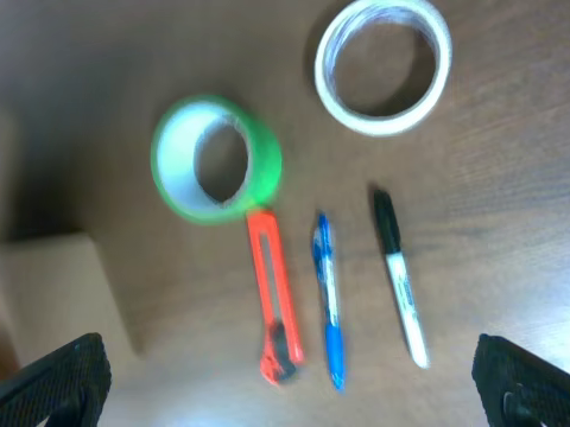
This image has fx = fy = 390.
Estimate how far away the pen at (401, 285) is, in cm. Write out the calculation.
Real size ≈ 14.1 cm
Edges: (377, 188), (422, 367)
Size in pixels = √((422 − 377)² + (367 − 188)²) = 185 px
Depth = focal length × real size / size in pixels = 390 × 14.1 / 185 = 29.7 cm
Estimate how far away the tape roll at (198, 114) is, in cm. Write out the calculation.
Real size ≈ 9.1 cm
Edges: (179, 214), (246, 114)
Size in pixels = √((246 − 179)² + (214 − 114)²) = 120 px
Depth = focal length × real size / size in pixels = 390 × 9.1 / 120 = 29.6 cm
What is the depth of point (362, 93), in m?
0.295
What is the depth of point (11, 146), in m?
0.416
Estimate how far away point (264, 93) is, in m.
0.320
